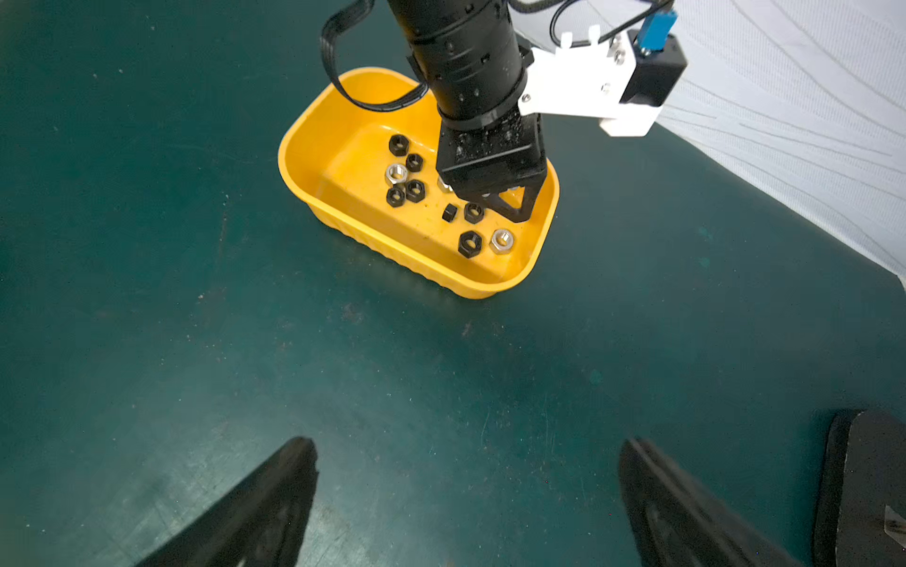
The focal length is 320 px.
In the camera's view, which direction should the gripper travel to reach the silver nut @ (501,239), right or left? Answer: right
After a vertical cut through the gripper's center, which piece, left or right, should I keep to hold on to the silver nut @ (501,239)? Answer: right
